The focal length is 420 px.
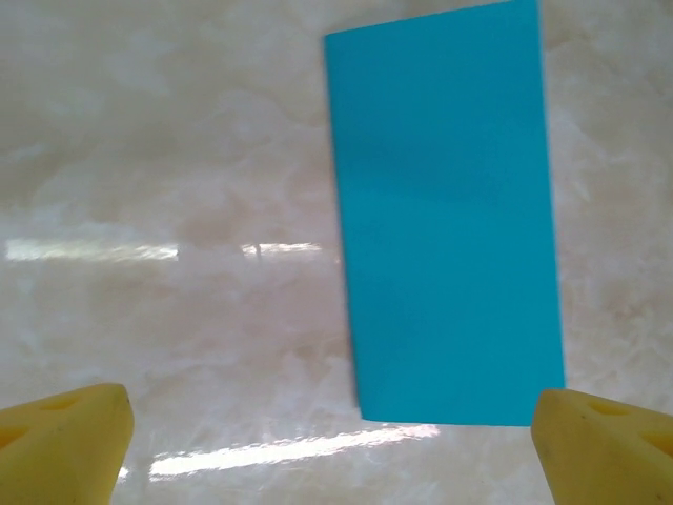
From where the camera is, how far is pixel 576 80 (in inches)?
9.49

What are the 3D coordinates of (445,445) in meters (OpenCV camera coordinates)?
(0.066, 0.108, 0.235)

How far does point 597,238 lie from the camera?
10.03 inches

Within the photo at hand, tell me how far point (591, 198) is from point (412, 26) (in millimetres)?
154

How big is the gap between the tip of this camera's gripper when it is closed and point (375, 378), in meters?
0.126

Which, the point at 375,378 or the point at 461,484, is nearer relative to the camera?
the point at 375,378

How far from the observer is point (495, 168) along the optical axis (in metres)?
0.187

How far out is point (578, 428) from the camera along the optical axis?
78 mm

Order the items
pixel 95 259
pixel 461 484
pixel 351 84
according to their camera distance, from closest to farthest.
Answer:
pixel 95 259 < pixel 351 84 < pixel 461 484

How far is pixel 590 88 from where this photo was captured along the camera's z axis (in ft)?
0.801

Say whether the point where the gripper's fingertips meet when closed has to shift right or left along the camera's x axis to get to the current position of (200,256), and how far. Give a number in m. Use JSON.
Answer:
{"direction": "left", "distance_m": 0.060}

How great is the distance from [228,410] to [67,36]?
17.8cm

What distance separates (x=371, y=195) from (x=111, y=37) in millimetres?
132

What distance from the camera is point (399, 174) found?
199 millimetres

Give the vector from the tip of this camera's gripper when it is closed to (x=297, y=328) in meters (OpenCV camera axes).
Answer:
(-0.017, 0.002, 0.112)

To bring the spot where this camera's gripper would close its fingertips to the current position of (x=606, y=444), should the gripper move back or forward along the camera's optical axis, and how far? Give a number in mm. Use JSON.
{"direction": "back", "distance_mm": 23}

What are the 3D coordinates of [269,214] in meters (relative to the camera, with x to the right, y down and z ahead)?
(-0.029, -0.020, 0.197)

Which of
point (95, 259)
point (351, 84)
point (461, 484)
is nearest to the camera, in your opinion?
point (95, 259)

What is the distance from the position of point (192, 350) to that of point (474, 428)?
165 millimetres

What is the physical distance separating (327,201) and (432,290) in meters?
0.068

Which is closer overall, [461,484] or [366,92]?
[366,92]

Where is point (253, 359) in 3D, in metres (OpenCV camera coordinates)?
(-0.037, 0.050, 0.201)

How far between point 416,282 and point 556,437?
0.121m

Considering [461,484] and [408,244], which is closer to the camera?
[408,244]

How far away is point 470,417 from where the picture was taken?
0.671ft

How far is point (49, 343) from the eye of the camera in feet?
0.578

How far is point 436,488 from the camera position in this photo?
0.236m
